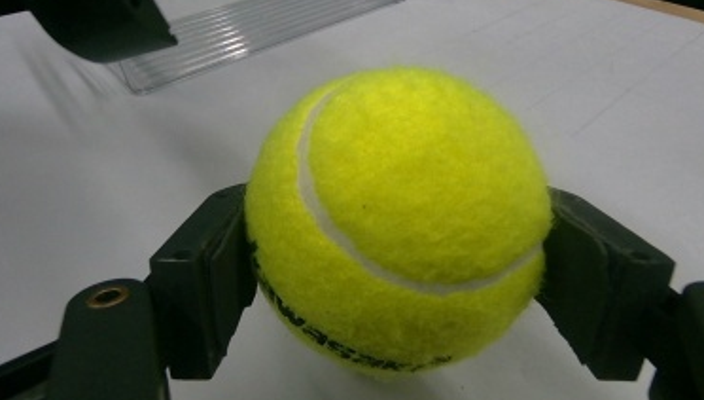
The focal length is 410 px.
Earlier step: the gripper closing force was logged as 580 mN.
Compute the depth of the spot at pixel (347, 175) in camera coordinates. Use cm. About 5.7 cm.
Which is farther out, the spot at pixel (678, 270) or the spot at pixel (481, 397)? The spot at pixel (678, 270).
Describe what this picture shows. A bright yellow-green tennis ball is between the two dark jaws of a gripper above a pale surface, with a clear ridged object in the background.
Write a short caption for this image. A tennis ball between the jaws of a dark gripper.
distance camera the ball at (402, 192)
Use cm. About 5.6 cm.
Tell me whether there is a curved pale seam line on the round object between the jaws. Yes, a curved pale seam line runs across it.
I want to know how far the spot at pixel (356, 211) is from the camera. Use cm. About 5.7 cm.
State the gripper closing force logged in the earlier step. 580 mN
